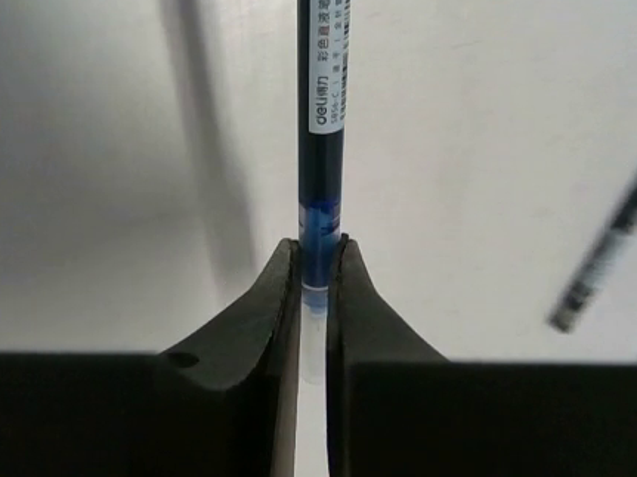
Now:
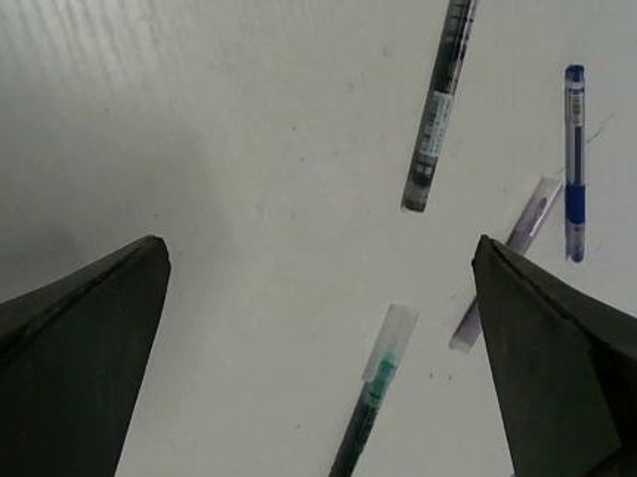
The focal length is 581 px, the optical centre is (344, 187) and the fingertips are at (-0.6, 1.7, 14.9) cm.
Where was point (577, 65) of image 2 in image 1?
out of view
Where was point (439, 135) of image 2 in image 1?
[605, 270]
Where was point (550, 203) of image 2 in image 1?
out of view
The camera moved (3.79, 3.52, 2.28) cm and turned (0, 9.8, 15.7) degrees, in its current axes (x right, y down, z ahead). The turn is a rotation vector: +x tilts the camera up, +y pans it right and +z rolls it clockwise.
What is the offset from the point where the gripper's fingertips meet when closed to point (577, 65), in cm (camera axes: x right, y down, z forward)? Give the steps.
Same point in image 1: out of view, so can't triangulate
Depth by eye ≈ 33.4 cm
Right of the camera = (x - centre x) · depth / focal length = (577 - 344) · 33.4 / 581 = 13.4 cm
Down from the camera = (y - centre y) · depth / focal length = (65 - 187) · 33.4 / 581 = -7.0 cm
Offset = (right, down, depth) - fingertips = (13.4, -7.0, 33.4) - (-0.6, 1.7, 14.9) = (14.0, -8.7, 18.5) cm
Between the fingers? no
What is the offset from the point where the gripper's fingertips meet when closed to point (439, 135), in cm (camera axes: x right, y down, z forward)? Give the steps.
Same point in image 1: (605, 270)
Lens distortion: small
Without the rotation = (605, 270) rotated by (0, -9.8, -15.7) degrees = (506, 209)
Parallax in y = 209 - 135 = 74 px
Pixels from centre = 209 - 187 = 22 px
Depth = (focal length · move down - pixels from centre · move ahead) / parallax = (581 · 3.52 - 22 · 2.28) / 74 = (2045.12 - 50.16) / 74 = 1994.96 / 74 = 27.0 cm
Right of the camera = (x - centre x) · depth / focal length = (439 - 344) · 27.0 / 581 = 4.4 cm
Down from the camera = (y - centre y) · depth / focal length = (135 - 187) · 27.0 / 581 = -2.4 cm
Offset = (right, down, depth) - fingertips = (4.4, -2.4, 27.0) - (-0.6, 1.7, 14.9) = (5.0, -4.1, 12.1) cm
Between the fingers? no
